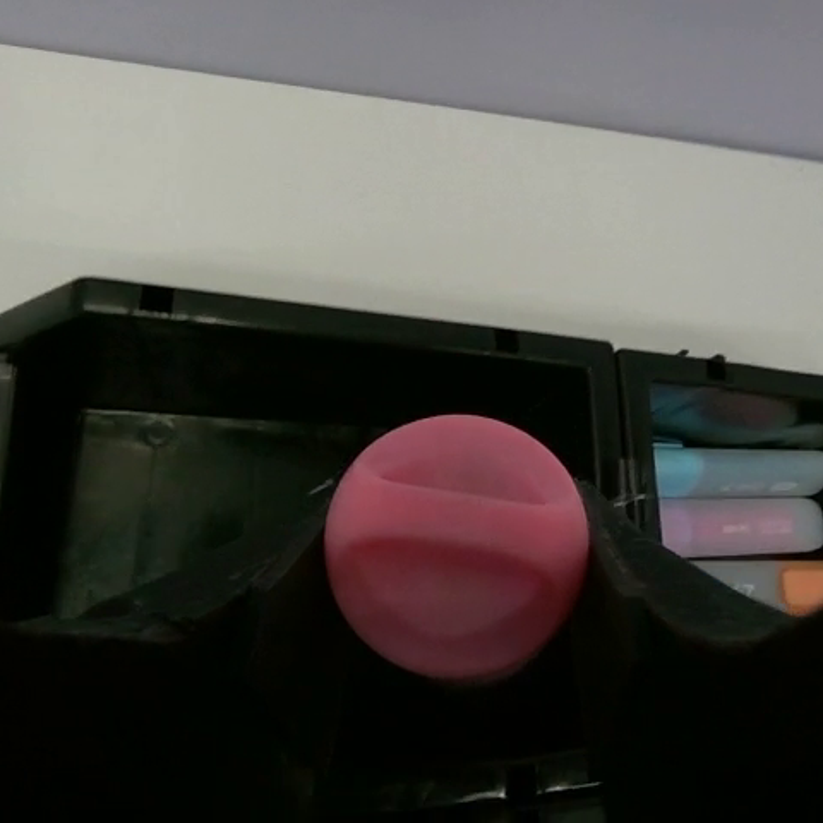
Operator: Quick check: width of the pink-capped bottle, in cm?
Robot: 4.4 cm
